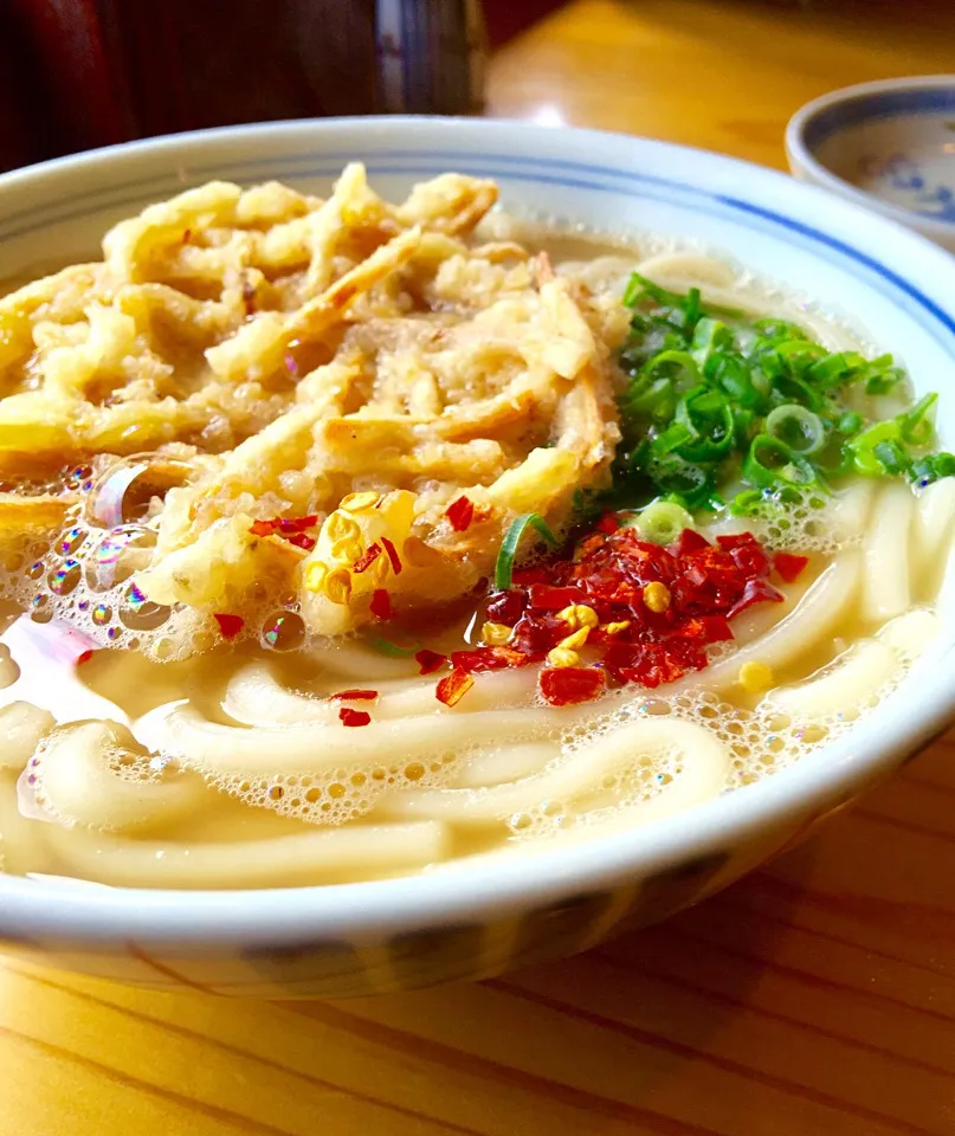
Q: distance from the fried tempura strip located at 308,316 to the thick white noodle located at 336,738? Report lengths in inches. Round it. Return JSON.
A: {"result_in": 3}
Q: Need to know the nearer one: the thick white noodle located at 336,738 or the fried tempura strip located at 308,316. Return JSON.
A: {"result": "thick white noodle"}
